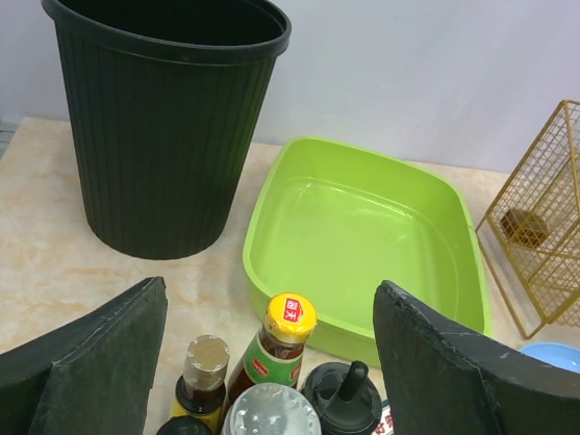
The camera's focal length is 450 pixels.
[request] If you kept only the pixel columns with index below width / 2, would the blue plate @ (569, 357) still be visible?
[reply] no
[request] To reach the blue plate @ (569, 357) from the image centre, should the gripper move towards or away from the image's right edge?
[reply] towards
